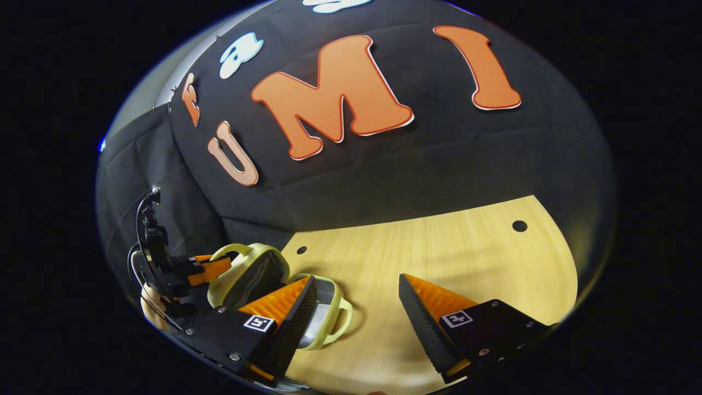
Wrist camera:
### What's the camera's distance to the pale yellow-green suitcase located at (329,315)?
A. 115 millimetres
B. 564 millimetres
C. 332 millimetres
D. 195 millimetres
C.

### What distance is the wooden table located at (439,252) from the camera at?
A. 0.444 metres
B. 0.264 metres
A.

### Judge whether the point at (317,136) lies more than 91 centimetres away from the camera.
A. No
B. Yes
A.

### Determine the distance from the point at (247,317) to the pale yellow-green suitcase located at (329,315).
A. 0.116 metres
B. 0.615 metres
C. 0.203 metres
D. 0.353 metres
D.

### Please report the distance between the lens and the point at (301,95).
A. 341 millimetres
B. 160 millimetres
A.

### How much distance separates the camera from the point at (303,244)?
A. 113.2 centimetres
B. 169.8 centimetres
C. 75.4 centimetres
C.

